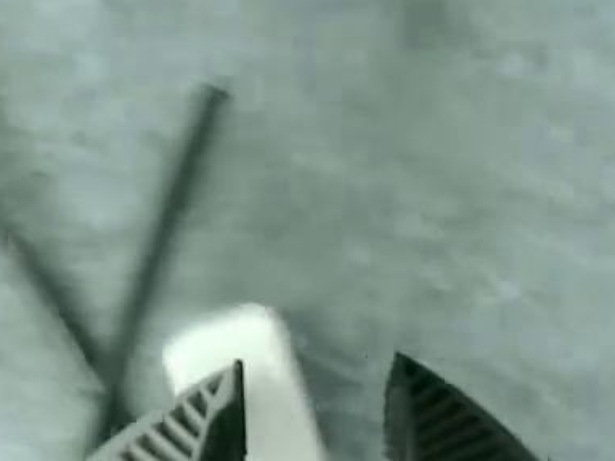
For the log: distance between the surface at column 97, row 238 and the surface at column 199, row 103? Roughly is fine. Use a full sentence.
The 3D distance between the surface at column 97, row 238 and the surface at column 199, row 103 comes to 1 inch.

Now find how far the surface at column 36, row 326 is from the surface at column 90, row 177. Roughly is fine. Use a full sentence.
The estimated distance from the surface at column 36, row 326 to the surface at column 90, row 177 is 1 inch.

At what distance from the camera does the surface at column 199, row 103 appear? Roughly is fine. Use a full sentence.
The surface at column 199, row 103 sits 5 inches from the camera.

What's the depth to the surface at column 206, row 273? Roughly is fine. Use a full sentence.
Seen from the camera, the surface at column 206, row 273 lies at a depth of 5 inches.

How far is the surface at column 36, row 326 from me, looking through this camera? Roughly is fine. Use a full sentence.
Looking through the camera, the surface at column 36, row 326 is about 5 inches away.

Tell me the distance from the viewpoint to the surface at column 171, row 203. Roughly is fine. Use a full sentence.
Looking through the camera, the surface at column 171, row 203 is about 5 inches away.

How far does the camera sit from the surface at column 90, row 177? Roughly is fine. Use a full sentence.
As far as I can tell, the surface at column 90, row 177 is 5 inches from the camera.

